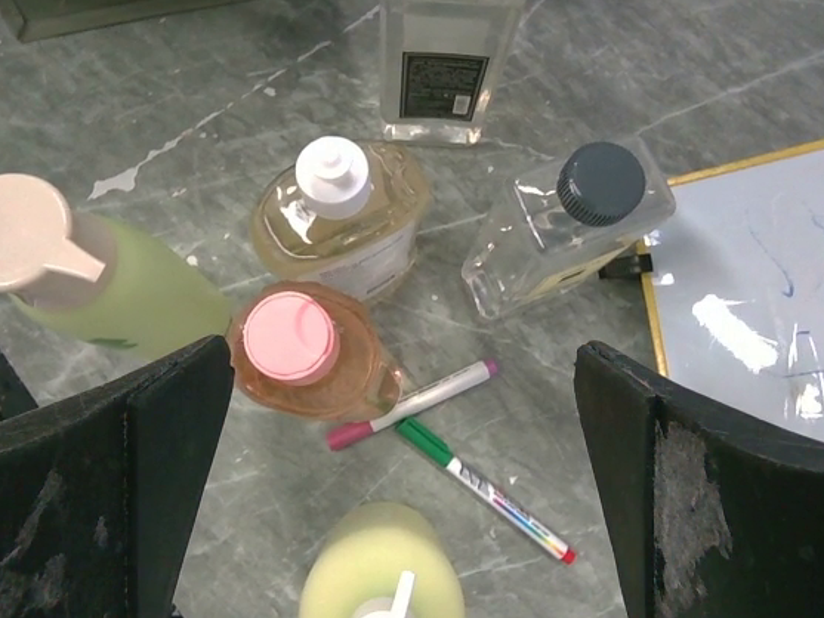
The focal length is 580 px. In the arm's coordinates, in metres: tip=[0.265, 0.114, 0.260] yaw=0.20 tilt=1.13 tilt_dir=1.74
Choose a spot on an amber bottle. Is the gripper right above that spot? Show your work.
Amber bottle: pixel (340, 223)
Spot straight below the gripper: (400, 388)
Offset right in the image ≈ -0.028 m
Offset up in the image ≈ 0.067 m
Image right, in the arm's axes = (cos(yaw), sin(yaw)) = (cos(0.20), sin(0.20)) = (0.980, 0.199)
Image up, in the arm's axes = (-sin(yaw), cos(yaw)) = (-0.199, 0.980)
Move = offset right × image right + offset up × image up = -0.028 × (0.980, 0.199) + 0.067 × (-0.199, 0.980) = (-0.041, 0.060) m
Goal = tip + move = (0.265, 0.114) + (-0.041, 0.060) = (0.224, 0.174) m
Distance to move = √((-0.041)² + 0.060²) = 0.073 m
Lined up (within 0.02 m)? 0.073 ≥ 0.02, so no
